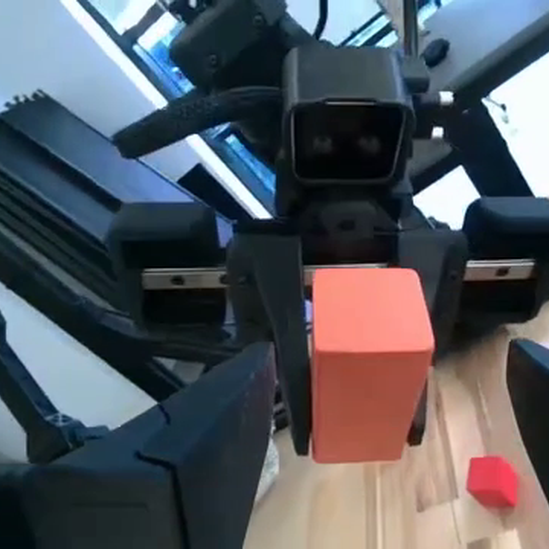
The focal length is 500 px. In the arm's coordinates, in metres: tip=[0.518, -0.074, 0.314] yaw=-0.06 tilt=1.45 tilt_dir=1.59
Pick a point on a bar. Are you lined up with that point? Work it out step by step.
Bar: at (368, 359)
Spot straight below the gripper: below the picture
Gap right in the picture: about -0.012 m
Gap up in the picture: about 0.016 m
Picture right, in the arm's axes = (cos(yaw), sin(yaw)) = (cos(-0.06), sin(-0.06)) = (0.998, -0.060)
Picture up, in the arm's axes = (-sin(yaw), cos(yaw)) = (0.060, 0.998)
Move = gap right * picture right + gap up * picture up = -0.012 * (0.998, -0.060) + 0.016 * (0.060, 0.998) = (-0.011, 0.017) m
Goal = tip + move = (0.518, -0.074) + (-0.011, 0.017) = (0.507, -0.057) m
Distance to move = sqrt((-0.011)^2 + 0.017^2) = 0.02025 m
Lined up (within 0.02 m)? 0.02025 >= 0.02, so no
